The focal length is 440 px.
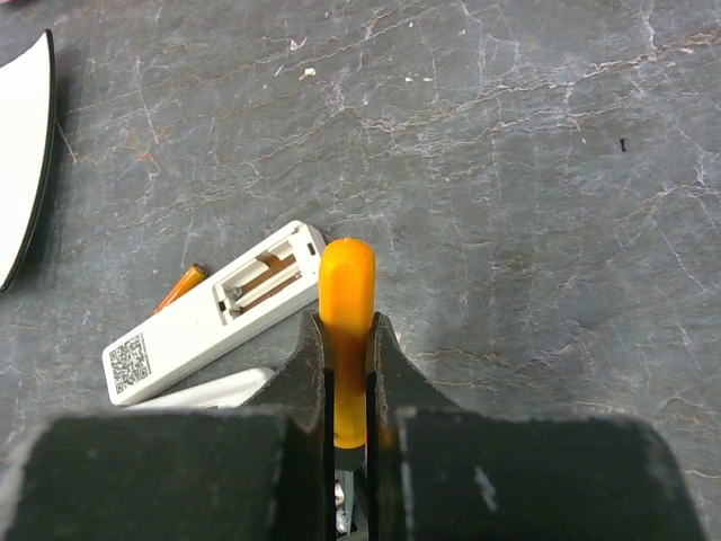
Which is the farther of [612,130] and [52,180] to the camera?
[52,180]

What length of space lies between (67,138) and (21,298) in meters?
0.131

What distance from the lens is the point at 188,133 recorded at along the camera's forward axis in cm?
29.1

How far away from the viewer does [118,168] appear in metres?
0.314

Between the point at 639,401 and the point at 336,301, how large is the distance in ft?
0.405

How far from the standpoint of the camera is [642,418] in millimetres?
159

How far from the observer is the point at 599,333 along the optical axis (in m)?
0.170

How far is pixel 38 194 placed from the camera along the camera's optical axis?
1.056ft

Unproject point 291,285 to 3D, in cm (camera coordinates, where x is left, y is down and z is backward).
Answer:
(3.2, 0.7, -20.9)

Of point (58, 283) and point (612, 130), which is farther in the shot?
point (58, 283)

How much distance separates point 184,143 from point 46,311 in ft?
0.530

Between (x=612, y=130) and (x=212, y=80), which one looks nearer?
(x=612, y=130)

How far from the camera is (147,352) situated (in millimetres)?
238

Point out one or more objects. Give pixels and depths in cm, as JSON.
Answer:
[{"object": "orange screwdriver handle", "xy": [346, 295], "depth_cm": 11.9}]

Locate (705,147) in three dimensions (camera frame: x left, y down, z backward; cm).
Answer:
(-13.4, -4.8, -16.8)

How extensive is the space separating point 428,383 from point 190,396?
166 millimetres

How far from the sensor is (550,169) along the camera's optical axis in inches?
7.48

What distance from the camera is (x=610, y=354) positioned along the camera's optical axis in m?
0.167
